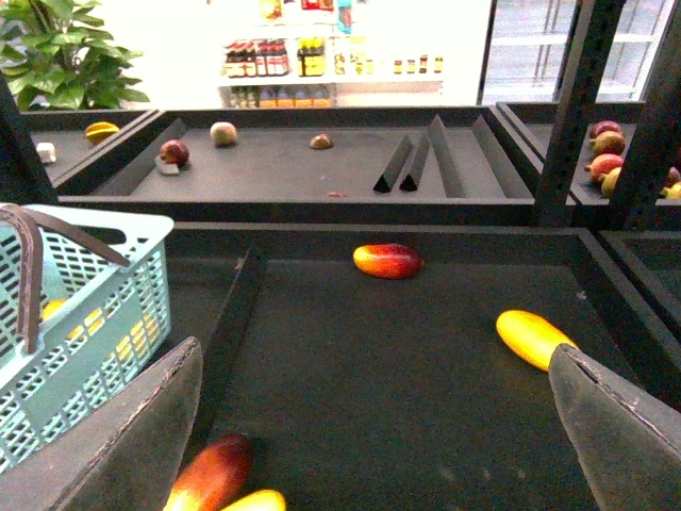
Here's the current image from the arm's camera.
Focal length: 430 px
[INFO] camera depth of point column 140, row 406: 7 cm.
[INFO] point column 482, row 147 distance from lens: 134 cm.
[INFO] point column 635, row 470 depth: 7 cm.
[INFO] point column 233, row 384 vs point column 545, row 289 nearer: Point column 233, row 384.
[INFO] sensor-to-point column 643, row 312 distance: 62 cm.
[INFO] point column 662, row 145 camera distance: 72 cm.
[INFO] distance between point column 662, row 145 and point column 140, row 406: 90 cm.
